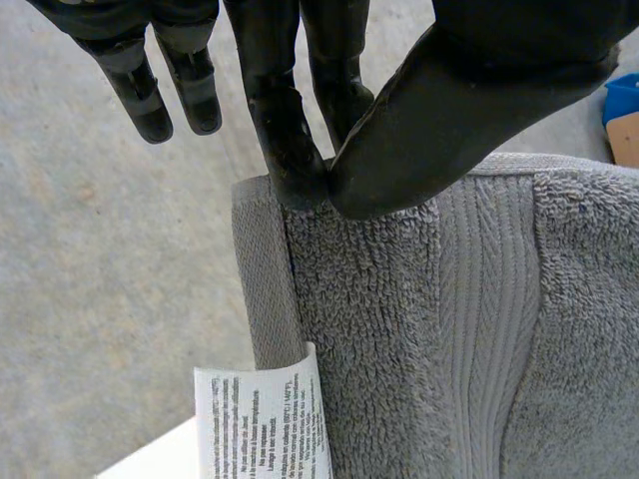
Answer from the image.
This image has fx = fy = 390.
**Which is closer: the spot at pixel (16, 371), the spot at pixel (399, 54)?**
the spot at pixel (16, 371)

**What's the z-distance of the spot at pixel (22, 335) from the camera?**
about 57.0 centimeters

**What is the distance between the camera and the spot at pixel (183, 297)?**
about 67.4 centimeters

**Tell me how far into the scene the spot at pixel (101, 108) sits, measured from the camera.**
about 63.4 centimeters

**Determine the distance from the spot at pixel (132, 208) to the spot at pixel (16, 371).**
about 29.0 centimeters

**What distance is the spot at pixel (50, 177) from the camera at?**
about 59.7 centimeters

